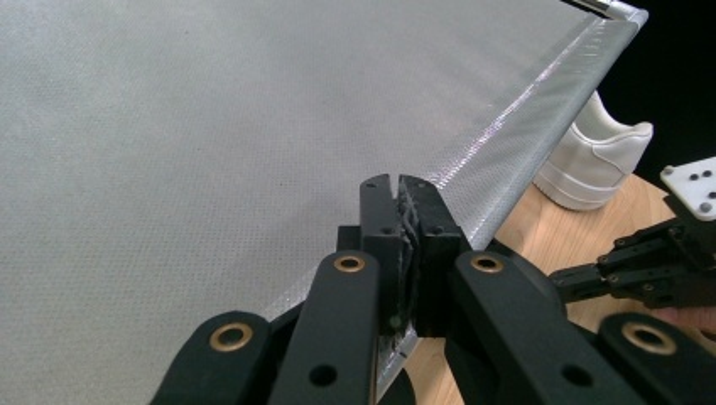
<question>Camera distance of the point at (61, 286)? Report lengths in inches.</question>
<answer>3.8 inches.</answer>
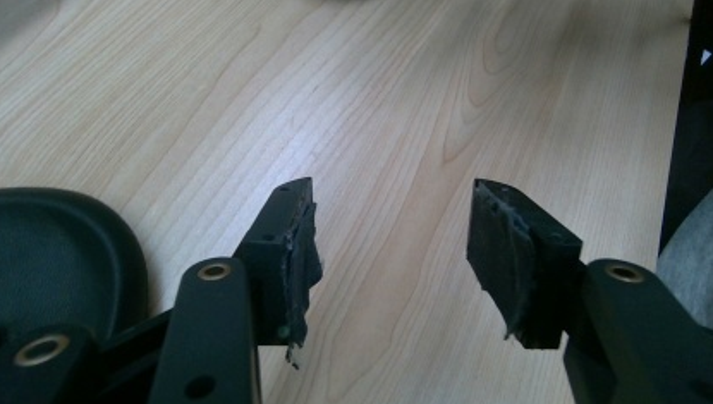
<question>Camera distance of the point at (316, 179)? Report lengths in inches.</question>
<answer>7.2 inches.</answer>
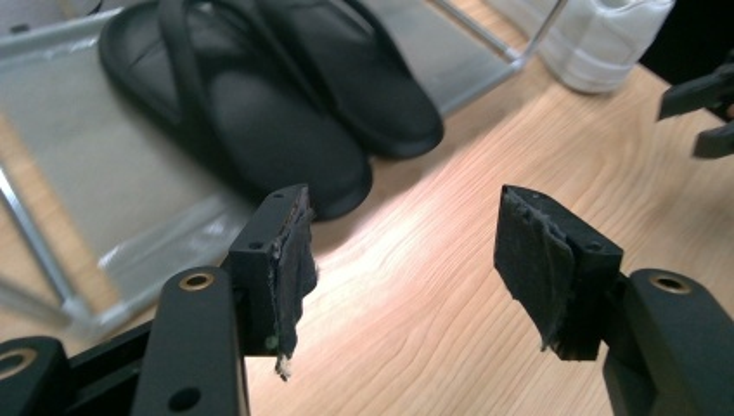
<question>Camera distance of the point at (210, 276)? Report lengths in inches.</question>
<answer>2.8 inches.</answer>
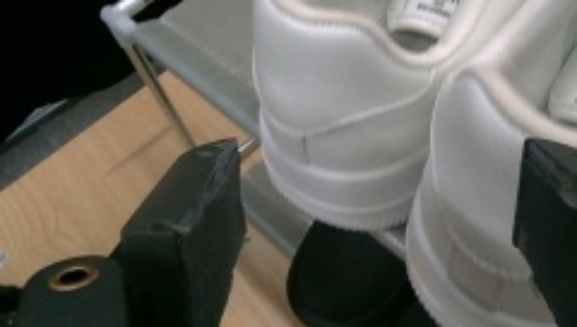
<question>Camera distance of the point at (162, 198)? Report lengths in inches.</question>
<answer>3.1 inches.</answer>
